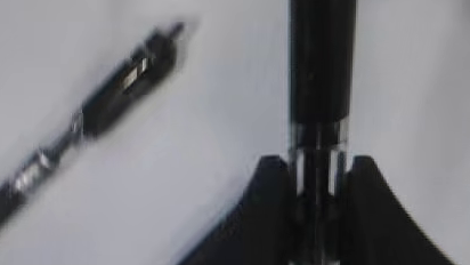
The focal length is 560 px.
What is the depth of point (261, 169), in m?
0.11
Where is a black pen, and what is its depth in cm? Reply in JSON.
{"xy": [321, 7], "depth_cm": 9.1}
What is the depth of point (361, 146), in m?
0.23
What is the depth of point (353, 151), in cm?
22.7
